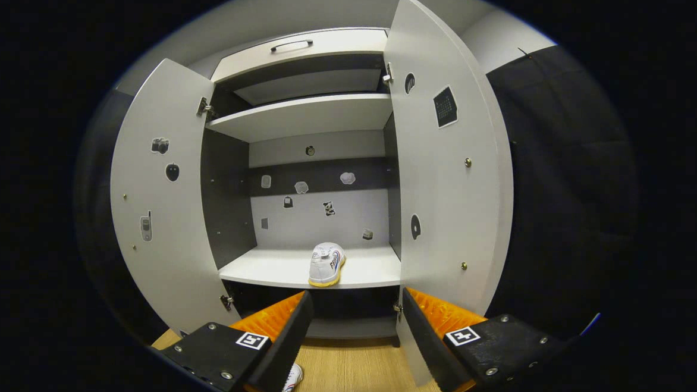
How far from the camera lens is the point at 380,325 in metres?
0.412

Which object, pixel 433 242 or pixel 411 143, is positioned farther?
pixel 411 143

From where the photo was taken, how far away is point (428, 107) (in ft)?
0.622

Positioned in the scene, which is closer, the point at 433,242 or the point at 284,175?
the point at 433,242

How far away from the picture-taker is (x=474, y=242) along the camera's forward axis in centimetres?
12.5

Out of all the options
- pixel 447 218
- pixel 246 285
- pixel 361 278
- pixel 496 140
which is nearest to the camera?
pixel 496 140

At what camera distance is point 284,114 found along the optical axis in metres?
0.442

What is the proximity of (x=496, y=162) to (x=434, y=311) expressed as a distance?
0.126 m

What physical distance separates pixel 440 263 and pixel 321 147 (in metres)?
0.579

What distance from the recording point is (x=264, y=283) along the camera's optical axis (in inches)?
15.08

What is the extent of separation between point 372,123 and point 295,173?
33.1 centimetres

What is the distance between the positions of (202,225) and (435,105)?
1.811 ft

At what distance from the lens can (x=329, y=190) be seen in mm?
653

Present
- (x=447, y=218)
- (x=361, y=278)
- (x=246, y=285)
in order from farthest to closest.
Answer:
(x=246, y=285) → (x=361, y=278) → (x=447, y=218)

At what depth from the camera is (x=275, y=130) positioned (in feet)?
1.821

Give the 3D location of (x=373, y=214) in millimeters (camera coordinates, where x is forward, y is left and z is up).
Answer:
(652, -86, -71)

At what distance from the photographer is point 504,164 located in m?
0.095

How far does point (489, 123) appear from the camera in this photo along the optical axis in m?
0.095

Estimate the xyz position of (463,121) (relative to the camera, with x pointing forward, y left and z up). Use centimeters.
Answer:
(12.6, -9.7, 7.2)

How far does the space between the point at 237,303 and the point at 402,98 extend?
2.446 ft

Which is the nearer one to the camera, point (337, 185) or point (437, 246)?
point (437, 246)

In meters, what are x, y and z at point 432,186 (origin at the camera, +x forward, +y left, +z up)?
(0.213, -0.101, 0.014)

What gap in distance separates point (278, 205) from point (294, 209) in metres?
0.065
